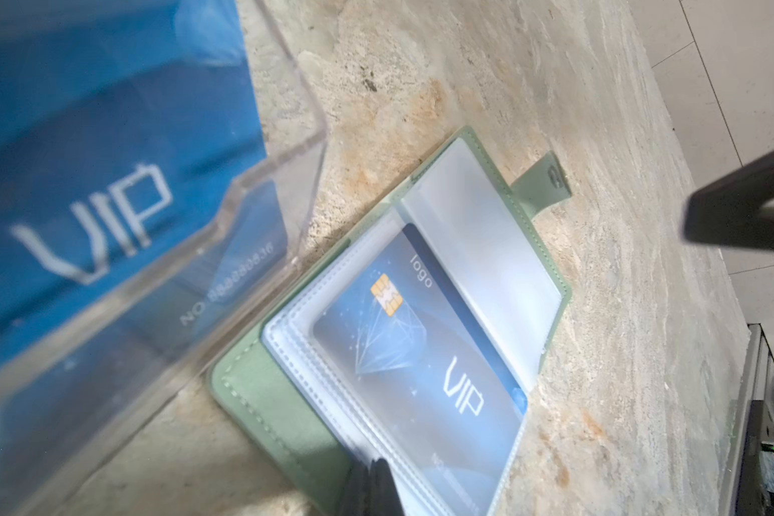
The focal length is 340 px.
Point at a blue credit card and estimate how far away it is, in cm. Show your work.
Position in the image: (403, 340)
Opposite edges: (359, 274), (498, 485)
Size in the image = sqrt((498 - 359)^2 + (485 - 274)^2) = 253 px
True size: about 8.5 cm
Distance from the camera = focal length * true size / size in the image = 340 * 8.5 / 253 = 11.4 cm
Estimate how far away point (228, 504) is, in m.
0.081
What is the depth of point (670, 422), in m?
0.248
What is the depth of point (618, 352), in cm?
22.4
